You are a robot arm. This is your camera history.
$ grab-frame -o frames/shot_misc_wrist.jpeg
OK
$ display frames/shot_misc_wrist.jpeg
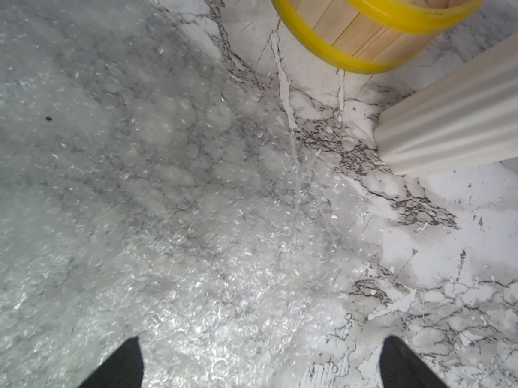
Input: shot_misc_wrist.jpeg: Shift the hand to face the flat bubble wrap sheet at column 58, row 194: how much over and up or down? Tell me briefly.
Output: Go 11.3 cm left and 0.9 cm up.
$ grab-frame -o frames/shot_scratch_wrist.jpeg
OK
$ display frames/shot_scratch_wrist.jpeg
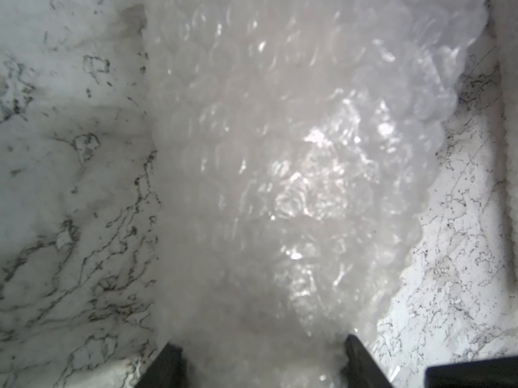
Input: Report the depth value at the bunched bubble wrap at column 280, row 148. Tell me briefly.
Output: Looks like 6.6 cm.
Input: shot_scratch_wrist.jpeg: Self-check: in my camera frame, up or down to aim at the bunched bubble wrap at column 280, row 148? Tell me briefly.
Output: Up, in its own frame.
